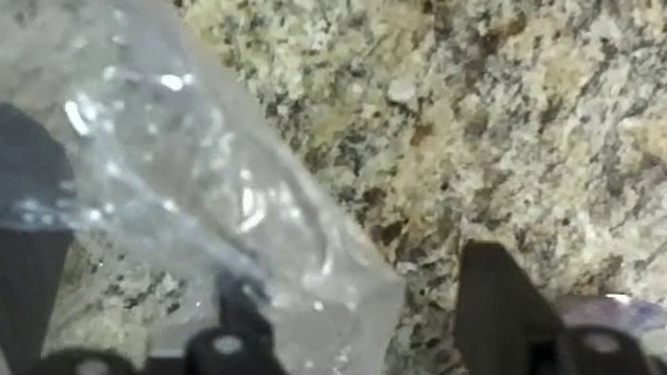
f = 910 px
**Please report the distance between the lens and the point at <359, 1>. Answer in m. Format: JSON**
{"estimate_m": 0.321}

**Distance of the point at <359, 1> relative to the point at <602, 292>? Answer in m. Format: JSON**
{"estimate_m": 0.148}

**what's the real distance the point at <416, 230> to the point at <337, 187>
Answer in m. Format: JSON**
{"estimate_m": 0.034}

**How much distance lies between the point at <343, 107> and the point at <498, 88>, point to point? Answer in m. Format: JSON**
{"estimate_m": 0.056}

